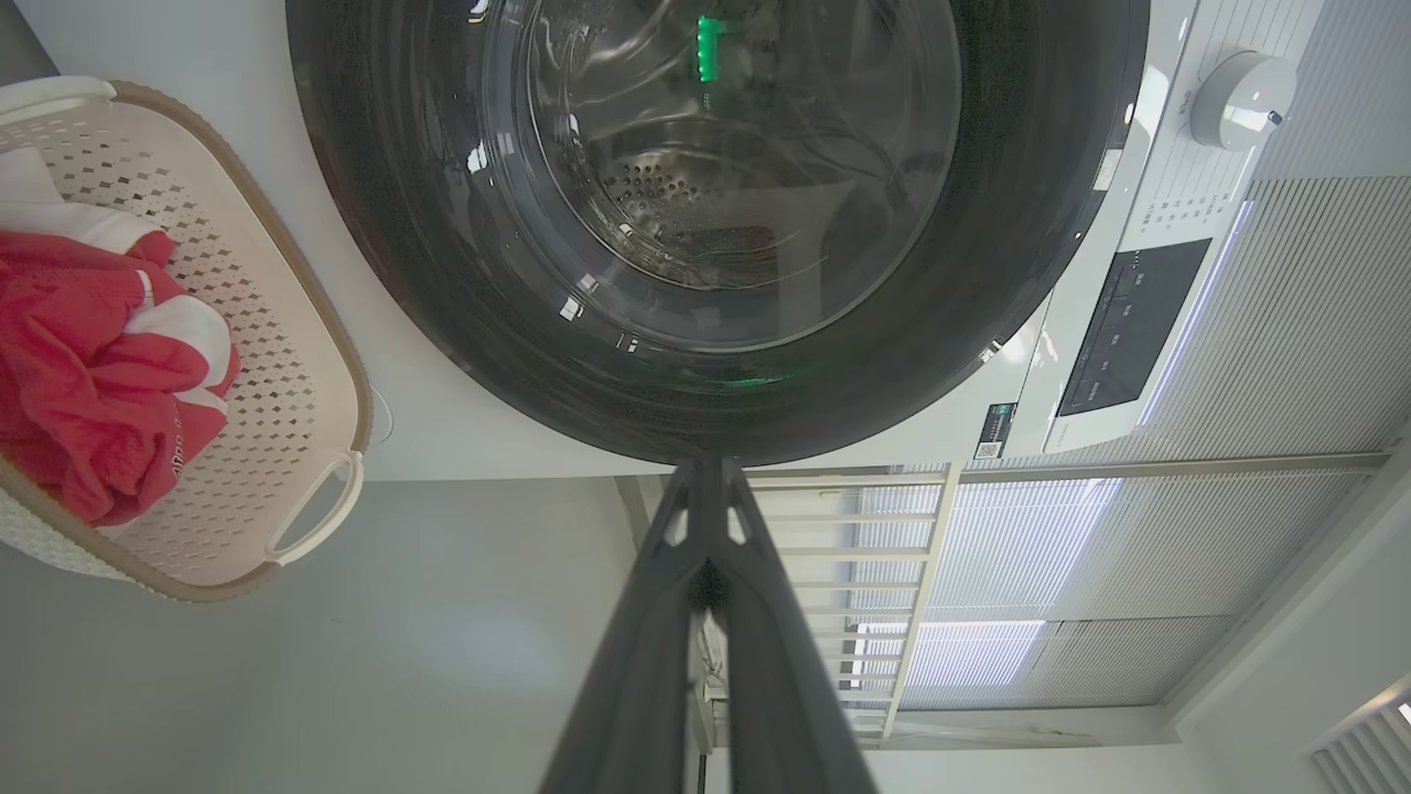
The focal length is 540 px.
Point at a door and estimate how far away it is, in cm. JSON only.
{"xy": [707, 386], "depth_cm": 41.1}
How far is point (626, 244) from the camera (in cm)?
41.7
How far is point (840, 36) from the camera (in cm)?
32.1
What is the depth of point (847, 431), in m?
0.403
